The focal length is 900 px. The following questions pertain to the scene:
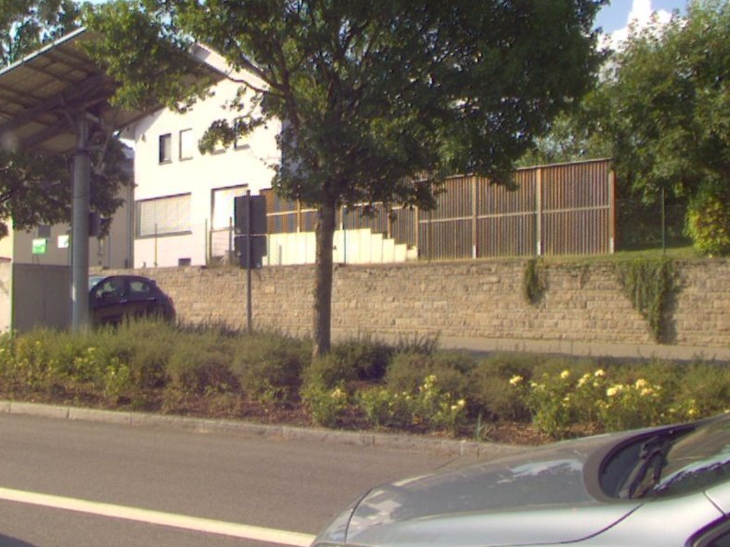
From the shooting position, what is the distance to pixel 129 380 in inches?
437

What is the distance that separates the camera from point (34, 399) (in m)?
10.8

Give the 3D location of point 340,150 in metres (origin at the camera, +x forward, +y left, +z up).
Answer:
(11.33, 0.32, 1.47)

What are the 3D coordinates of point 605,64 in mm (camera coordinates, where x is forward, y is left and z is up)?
(10149, -2486, 2129)

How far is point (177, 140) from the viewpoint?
41367 millimetres

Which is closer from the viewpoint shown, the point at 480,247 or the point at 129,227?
the point at 480,247

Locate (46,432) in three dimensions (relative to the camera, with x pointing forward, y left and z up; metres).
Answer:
(9.17, 3.38, -1.64)

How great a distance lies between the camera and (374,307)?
27.7 m

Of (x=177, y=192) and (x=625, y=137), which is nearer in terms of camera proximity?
(x=625, y=137)

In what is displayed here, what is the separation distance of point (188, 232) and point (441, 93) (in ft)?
105

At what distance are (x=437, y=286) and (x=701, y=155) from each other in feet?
24.6

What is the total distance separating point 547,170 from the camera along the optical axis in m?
26.9

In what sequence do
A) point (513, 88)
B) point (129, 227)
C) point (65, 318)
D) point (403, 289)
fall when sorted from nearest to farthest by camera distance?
point (513, 88)
point (65, 318)
point (403, 289)
point (129, 227)

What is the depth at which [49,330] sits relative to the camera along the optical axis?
42.6 feet

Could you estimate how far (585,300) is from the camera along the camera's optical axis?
77.4 ft

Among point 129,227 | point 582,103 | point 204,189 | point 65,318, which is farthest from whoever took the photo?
point 129,227

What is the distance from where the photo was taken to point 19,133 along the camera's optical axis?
15.3 meters

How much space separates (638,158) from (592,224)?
2852 mm

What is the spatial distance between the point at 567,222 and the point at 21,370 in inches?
694

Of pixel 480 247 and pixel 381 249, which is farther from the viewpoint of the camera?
pixel 381 249

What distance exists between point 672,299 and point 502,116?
45.4ft

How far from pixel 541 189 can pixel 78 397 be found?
61.6 feet

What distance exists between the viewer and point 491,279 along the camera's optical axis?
25.3 m
